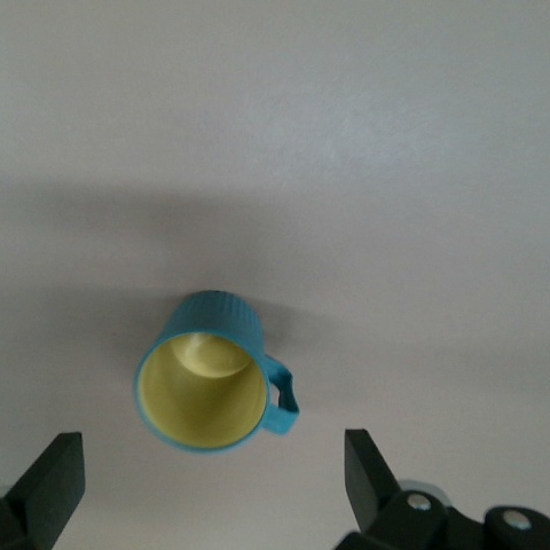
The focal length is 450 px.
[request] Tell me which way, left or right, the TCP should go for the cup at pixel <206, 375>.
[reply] The answer is left.
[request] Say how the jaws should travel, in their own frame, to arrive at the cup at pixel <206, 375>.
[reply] It's 1.7 centimetres left, 4.2 centimetres down and 19.1 centimetres forward.
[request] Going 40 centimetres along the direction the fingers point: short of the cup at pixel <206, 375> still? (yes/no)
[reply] no
